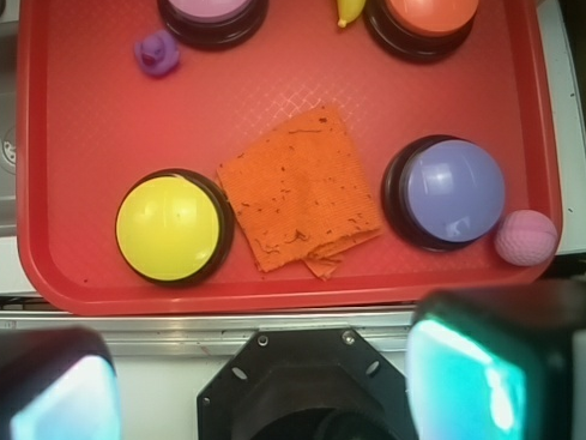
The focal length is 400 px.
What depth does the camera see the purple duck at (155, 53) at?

287 millimetres

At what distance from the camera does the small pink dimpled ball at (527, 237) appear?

275 millimetres

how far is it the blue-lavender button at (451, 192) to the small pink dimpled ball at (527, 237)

64 millimetres

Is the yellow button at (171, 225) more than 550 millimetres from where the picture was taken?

no

